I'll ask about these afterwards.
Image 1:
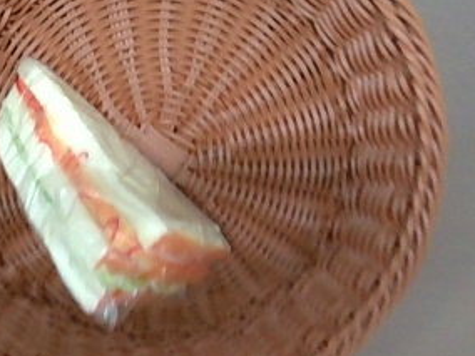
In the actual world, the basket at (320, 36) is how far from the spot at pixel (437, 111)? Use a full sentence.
The direct distance between the basket at (320, 36) and the spot at pixel (437, 111) works out to 0.073 meters.
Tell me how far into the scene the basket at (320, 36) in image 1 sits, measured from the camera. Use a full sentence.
The depth of the basket at (320, 36) in image 1 is 0.356 meters.
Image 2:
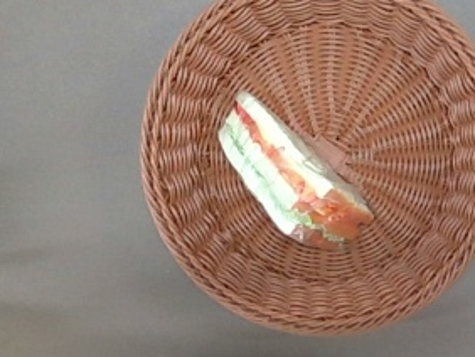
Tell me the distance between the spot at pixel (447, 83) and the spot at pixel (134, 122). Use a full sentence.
As the crow flies, the spot at pixel (447, 83) to the spot at pixel (134, 122) is 0.271 meters.
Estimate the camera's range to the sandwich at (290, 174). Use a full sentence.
From where the picture was taken, the sandwich at (290, 174) is about 0.475 meters away.
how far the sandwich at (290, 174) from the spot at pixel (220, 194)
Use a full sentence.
Going straight from the sandwich at (290, 174) to the spot at pixel (220, 194) covers 0.123 meters.
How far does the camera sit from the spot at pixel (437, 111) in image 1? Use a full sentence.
From where the picture was taken, the spot at pixel (437, 111) in image 1 is about 0.329 meters away.
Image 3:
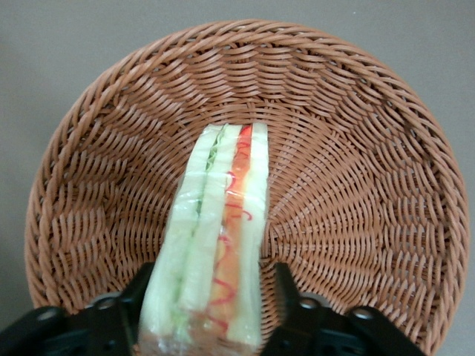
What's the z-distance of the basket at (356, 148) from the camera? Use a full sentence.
The distance from the camera to the basket at (356, 148) comes out to 0.229 meters.
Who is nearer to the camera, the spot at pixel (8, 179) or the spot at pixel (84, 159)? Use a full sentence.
Of the two, the spot at pixel (8, 179) and the spot at pixel (84, 159), the one nearest the camera is the spot at pixel (84, 159).
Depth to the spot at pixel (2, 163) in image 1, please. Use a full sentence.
The z-distance from the camera to the spot at pixel (2, 163) in image 1 is 0.355 meters.
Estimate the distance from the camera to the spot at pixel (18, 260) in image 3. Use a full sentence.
The range from the camera to the spot at pixel (18, 260) in image 3 is 0.239 meters.
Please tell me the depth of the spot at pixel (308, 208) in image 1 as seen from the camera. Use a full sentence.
The depth of the spot at pixel (308, 208) in image 1 is 0.374 meters.
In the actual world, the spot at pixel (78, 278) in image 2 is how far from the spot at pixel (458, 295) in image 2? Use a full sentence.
The 3D distance between the spot at pixel (78, 278) in image 2 and the spot at pixel (458, 295) in image 2 comes to 0.354 meters.
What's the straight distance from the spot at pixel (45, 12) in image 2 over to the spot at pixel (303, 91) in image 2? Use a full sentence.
The direct distance between the spot at pixel (45, 12) in image 2 and the spot at pixel (303, 91) in image 2 works out to 0.230 meters.
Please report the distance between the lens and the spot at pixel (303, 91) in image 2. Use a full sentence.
Looking through the camera, the spot at pixel (303, 91) in image 2 is about 0.561 meters away.
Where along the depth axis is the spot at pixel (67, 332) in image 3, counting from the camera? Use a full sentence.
The spot at pixel (67, 332) in image 3 sits 0.103 meters from the camera.
